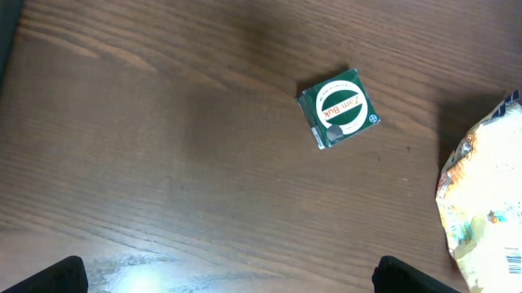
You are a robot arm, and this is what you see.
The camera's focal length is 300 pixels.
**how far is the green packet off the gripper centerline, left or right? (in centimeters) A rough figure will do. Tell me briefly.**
Should be 11cm to the right.

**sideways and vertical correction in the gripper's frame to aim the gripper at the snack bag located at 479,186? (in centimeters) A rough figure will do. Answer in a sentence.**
You'd move 26cm to the right and 8cm down.

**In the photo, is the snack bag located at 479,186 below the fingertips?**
No.

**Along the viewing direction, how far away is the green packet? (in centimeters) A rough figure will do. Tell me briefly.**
31cm, roughly.

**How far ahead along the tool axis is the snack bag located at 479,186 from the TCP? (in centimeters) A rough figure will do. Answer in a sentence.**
The snack bag located at 479,186 is 20cm ahead.

